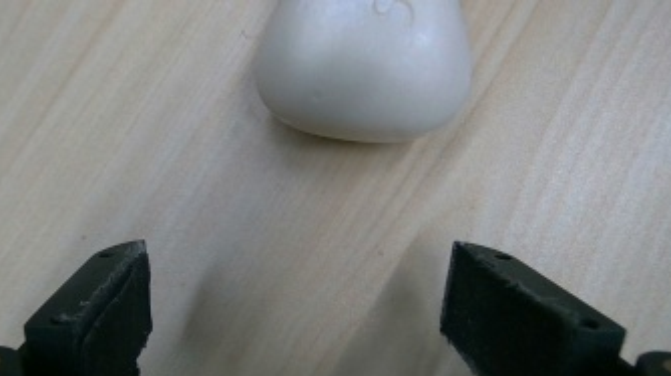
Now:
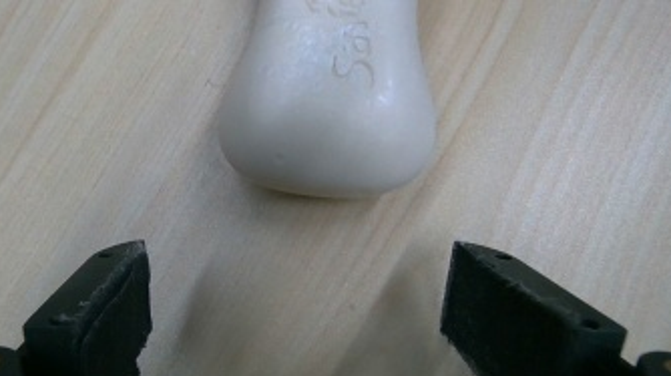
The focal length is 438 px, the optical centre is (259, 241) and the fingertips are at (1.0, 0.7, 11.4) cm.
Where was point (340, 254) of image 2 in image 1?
[368, 203]
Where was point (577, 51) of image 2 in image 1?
[615, 6]
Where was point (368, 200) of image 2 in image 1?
[401, 146]
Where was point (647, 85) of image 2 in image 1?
out of view
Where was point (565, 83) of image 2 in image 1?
[601, 37]
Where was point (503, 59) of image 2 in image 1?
[538, 13]
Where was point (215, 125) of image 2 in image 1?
[250, 74]
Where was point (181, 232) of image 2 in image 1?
[211, 179]
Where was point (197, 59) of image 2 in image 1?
[232, 11]
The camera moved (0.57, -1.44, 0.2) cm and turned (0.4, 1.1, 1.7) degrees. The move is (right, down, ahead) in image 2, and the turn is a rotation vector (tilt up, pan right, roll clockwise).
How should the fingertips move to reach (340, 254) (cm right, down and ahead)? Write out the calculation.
Same point in image 1: (368, 203)
Lens distortion: small
With the camera's turn undone = (368, 203) rotated by (-0.4, -1.1, -1.7) degrees = (358, 203)
Disparity in y = 203 - 254 = -51 px
Pixels from centre = 203 - 241 = -38 px
Depth = (focal length × move down - pixels from centre × move ahead) / disparity = (438 × (-1.44) - (-38) × 0.2) / (-51) = (-630.72 - (-7.6)) / (-51) = -623.12 / (-51) = 12.2 cm
Right of the camera = (x - centre x) × depth / focal length = (340 - 259) × 12.2 / 438 = 2.3 cm
Down from the camera = (y - centre y) × depth / focal length = (254 - 241) × 12.2 / 438 = 0.4 cm
Offset = (right, down, depth) - fingertips = (2.3, 0.4, 12.2) - (1.0, 0.7, 11.4) = (1.3, -0.3, 0.8) cm
Would closing now pinch that exact spot? maybe
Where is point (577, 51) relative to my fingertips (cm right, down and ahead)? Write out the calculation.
Same point in image 1: (615, 6)
Lens distortion: small
With the camera's turn undone = (615, 6) rotated by (-0.4, -1.1, -1.7) degrees = (593, 3)
Disparity in y = 3 - 51 = -48 px
Pixels from centre = 3 - 241 = -238 px
Depth = (focal length × move down - pixels from centre × move ahead) / disparity = (438 × (-1.44) - (-238) × 0.2) / (-48) = (-630.72 - (-47.6)) / (-48) = -583.12 / (-48) = 12.1 cm
Right of the camera = (x - centre x) × depth / focal length = (577 - 259) × 12.1 / 438 = 8.8 cm
Down from the camera = (y - centre y) × depth / focal length = (51 - 241) × 12.1 / 438 = -5.2 cm
Offset = (right, down, depth) - fingertips = (8.8, -5.2, 12.1) - (1.0, 0.7, 11.4) = (7.8, -5.9, 0.7) cm
Would closing now pinch that exact spot? no
